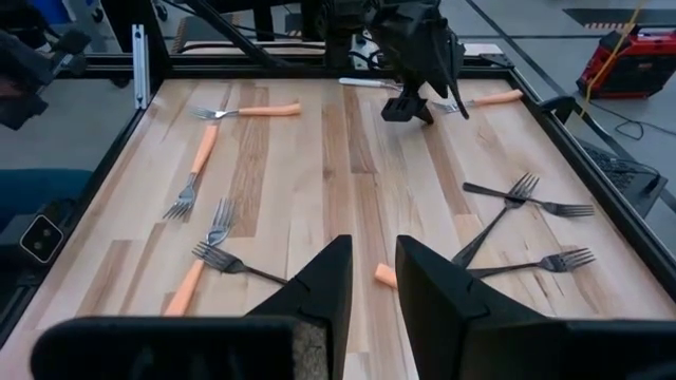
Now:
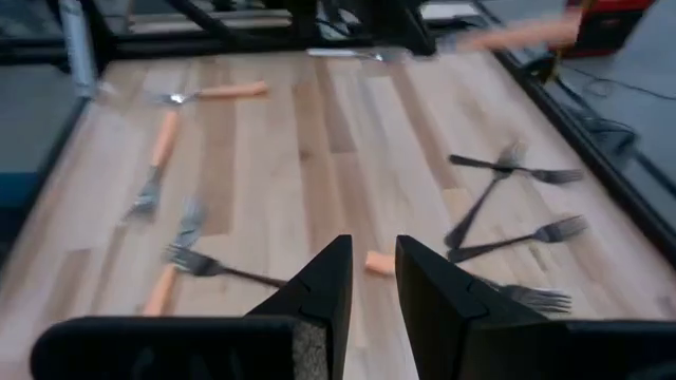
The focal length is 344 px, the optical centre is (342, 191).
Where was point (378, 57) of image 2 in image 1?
[404, 88]
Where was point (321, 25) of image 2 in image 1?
[354, 57]
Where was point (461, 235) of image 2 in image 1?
[468, 258]
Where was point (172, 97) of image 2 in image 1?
[214, 113]
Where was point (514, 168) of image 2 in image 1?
[526, 199]
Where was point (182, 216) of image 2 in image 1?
[213, 218]
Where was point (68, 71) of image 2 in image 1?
[122, 85]
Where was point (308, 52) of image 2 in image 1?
[340, 80]
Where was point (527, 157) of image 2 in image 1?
[538, 190]
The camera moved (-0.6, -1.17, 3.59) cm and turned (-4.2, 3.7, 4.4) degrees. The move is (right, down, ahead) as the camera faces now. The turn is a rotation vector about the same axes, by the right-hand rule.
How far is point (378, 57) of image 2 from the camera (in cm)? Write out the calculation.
Match in image 1: (404, 88)
Lens distortion: small
Without the rotation = (404, 88) rotated by (4.2, -3.7, -4.4) degrees = (373, 57)
Disparity in x = 373 - 378 = -5 px, too small to triangulate
Estimated depth ~ 65.8 cm
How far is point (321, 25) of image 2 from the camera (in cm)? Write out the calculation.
Match in image 1: (354, 57)
Lens distortion: small
Without the rotation = (354, 57) rotated by (4.2, -3.7, -4.4) degrees = (320, 27)
Disparity in y = 27 - 25 = 2 px, too small to triangulate
Estimated depth ~ 68.3 cm
